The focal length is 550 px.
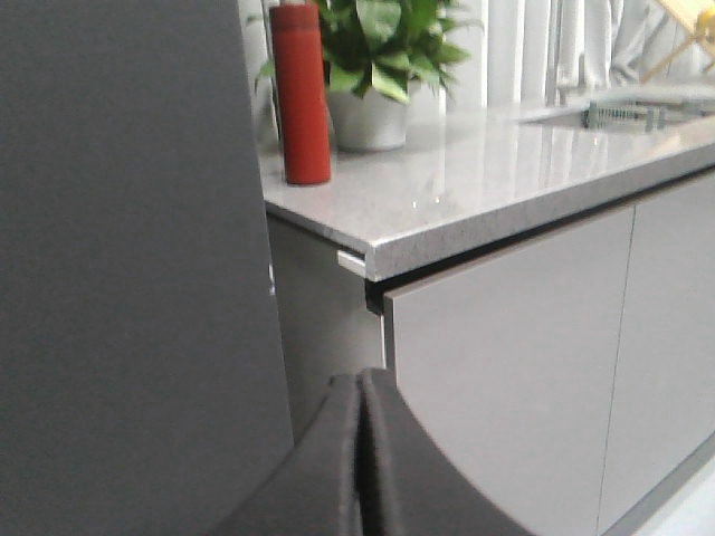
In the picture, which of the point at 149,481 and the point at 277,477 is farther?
the point at 149,481

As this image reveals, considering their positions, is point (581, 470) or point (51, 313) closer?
point (51, 313)

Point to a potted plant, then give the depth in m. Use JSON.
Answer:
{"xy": [374, 57], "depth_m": 0.880}

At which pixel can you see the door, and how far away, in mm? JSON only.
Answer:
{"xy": [124, 280], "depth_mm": 360}

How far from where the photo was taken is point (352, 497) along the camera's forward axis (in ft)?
0.241

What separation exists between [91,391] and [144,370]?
3.6 cm

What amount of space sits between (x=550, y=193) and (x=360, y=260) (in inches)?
11.08

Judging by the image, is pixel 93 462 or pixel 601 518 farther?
pixel 601 518

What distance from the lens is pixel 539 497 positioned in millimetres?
901

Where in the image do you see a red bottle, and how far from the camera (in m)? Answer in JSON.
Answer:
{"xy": [303, 94], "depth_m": 0.717}

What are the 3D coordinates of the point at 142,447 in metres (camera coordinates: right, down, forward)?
(-0.160, 0.139, 0.402)

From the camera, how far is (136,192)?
35.0 centimetres

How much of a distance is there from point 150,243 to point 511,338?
0.527 metres

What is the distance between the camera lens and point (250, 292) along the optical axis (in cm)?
41.9

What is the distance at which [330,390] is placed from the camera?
10.0 cm

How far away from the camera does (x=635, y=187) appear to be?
0.828m

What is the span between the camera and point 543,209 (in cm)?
69.9

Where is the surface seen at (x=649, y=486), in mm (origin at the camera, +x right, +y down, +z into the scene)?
(601, 480, 1152)

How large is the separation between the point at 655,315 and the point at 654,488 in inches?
17.59

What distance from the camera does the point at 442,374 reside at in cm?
67.9
